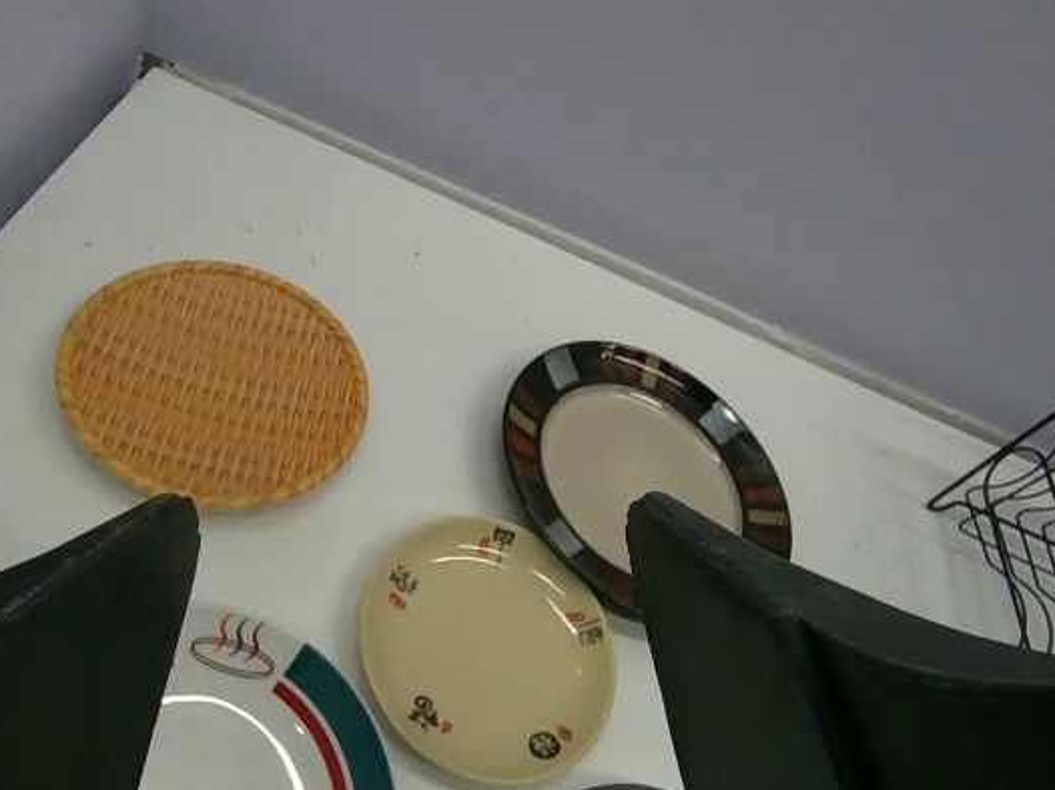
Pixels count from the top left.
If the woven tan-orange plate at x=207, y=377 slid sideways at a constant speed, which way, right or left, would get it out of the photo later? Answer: Right.
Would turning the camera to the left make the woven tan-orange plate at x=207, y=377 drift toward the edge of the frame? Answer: No.
